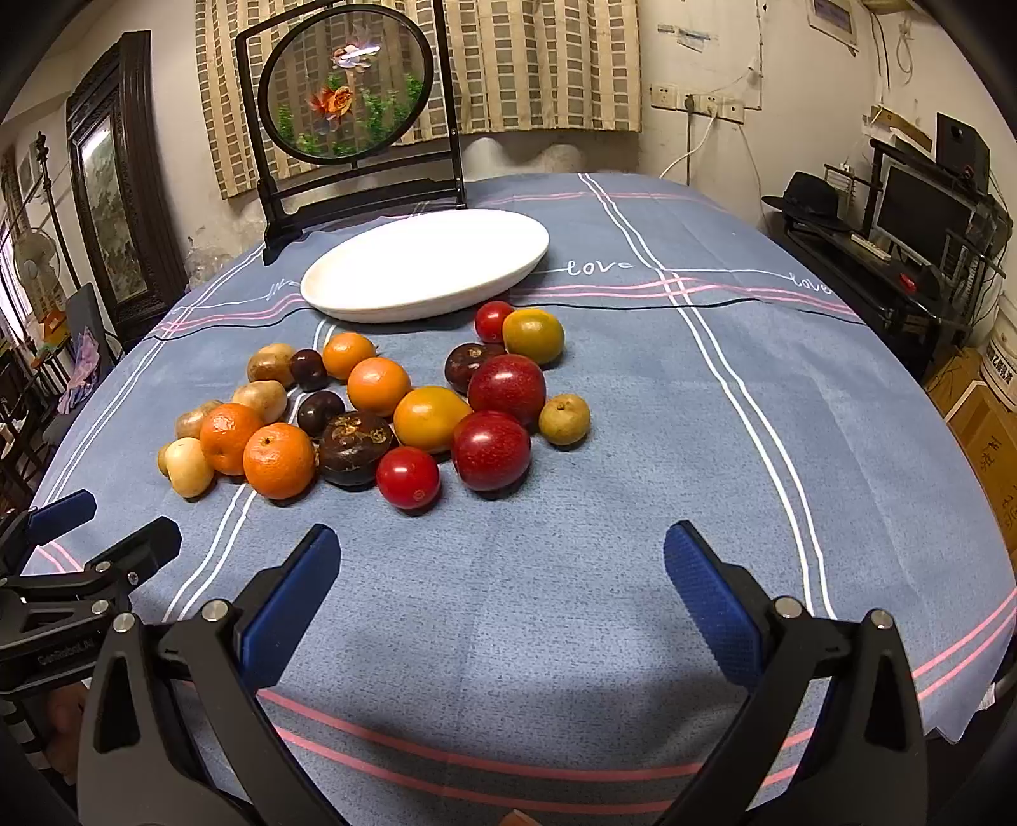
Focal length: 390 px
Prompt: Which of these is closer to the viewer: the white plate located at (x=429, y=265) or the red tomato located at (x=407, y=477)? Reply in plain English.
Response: Between the red tomato located at (x=407, y=477) and the white plate located at (x=429, y=265), the nearer to the camera turns out to be the red tomato.

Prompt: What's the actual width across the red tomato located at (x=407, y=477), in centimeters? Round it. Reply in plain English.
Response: From the image, the width of the red tomato located at (x=407, y=477) is estimated at 3 centimeters.

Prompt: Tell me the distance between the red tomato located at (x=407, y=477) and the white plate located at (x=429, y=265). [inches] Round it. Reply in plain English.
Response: The real-world distance between the red tomato located at (x=407, y=477) and the white plate located at (x=429, y=265) is approximately 11 inches.

